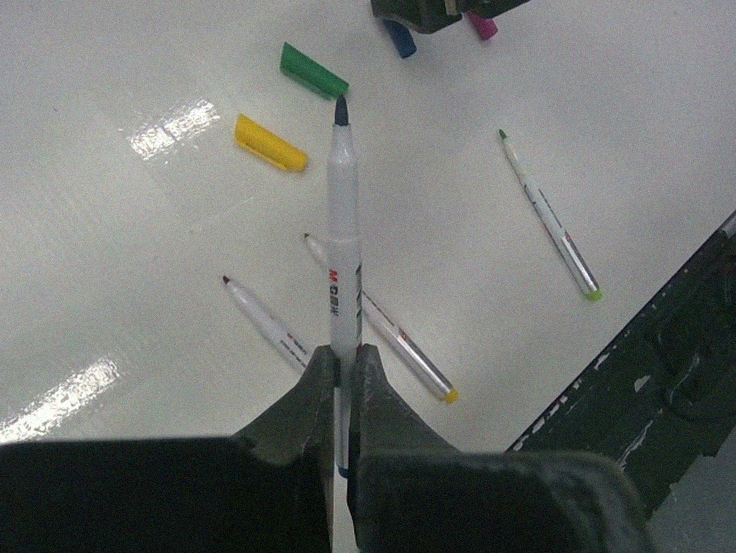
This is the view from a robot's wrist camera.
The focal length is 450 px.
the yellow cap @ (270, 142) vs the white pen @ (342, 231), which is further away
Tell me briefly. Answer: The farther one is the yellow cap.
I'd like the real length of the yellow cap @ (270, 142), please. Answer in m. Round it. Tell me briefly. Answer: Roughly 0.04 metres at its longest.
